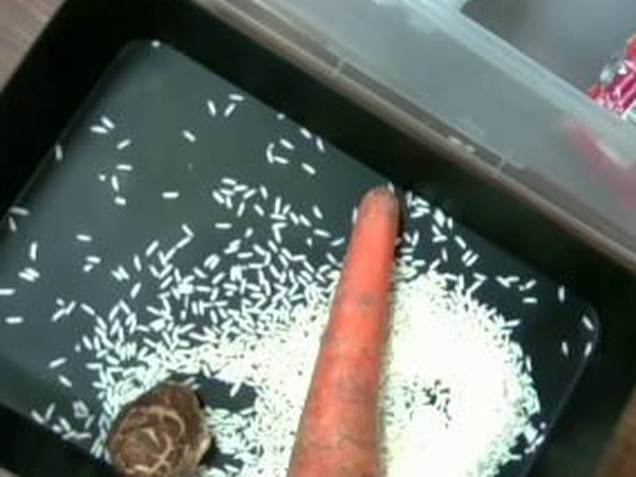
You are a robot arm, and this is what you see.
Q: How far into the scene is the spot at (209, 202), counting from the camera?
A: 32.7 cm
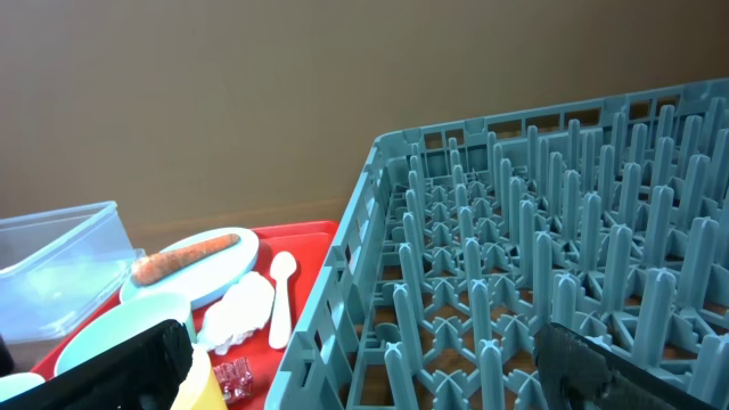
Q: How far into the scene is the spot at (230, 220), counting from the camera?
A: 66.8 cm
